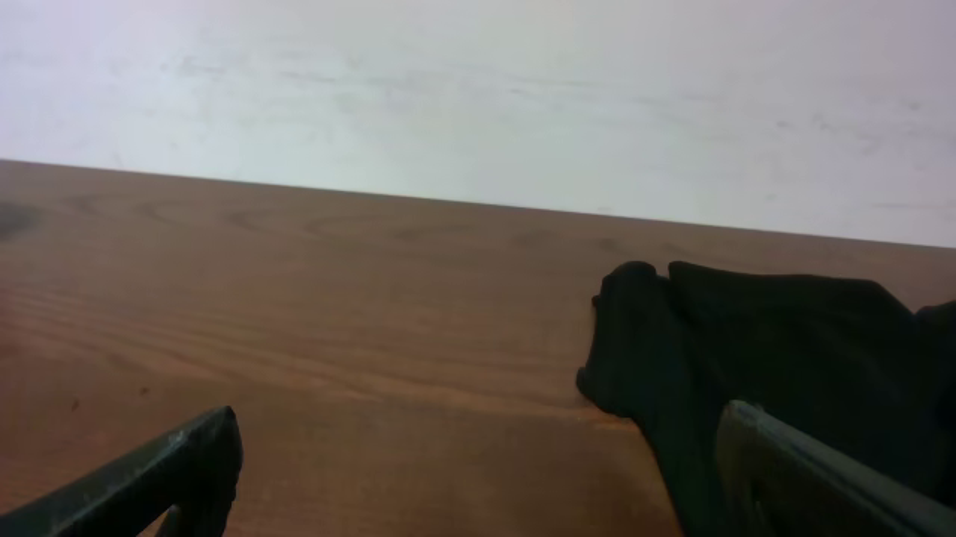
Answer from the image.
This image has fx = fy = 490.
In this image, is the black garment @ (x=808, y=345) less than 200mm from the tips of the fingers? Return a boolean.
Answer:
False
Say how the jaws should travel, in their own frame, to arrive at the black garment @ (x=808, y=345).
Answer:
264mm to the right, 143mm down, 250mm forward
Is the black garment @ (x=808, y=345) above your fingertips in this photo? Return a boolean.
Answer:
True
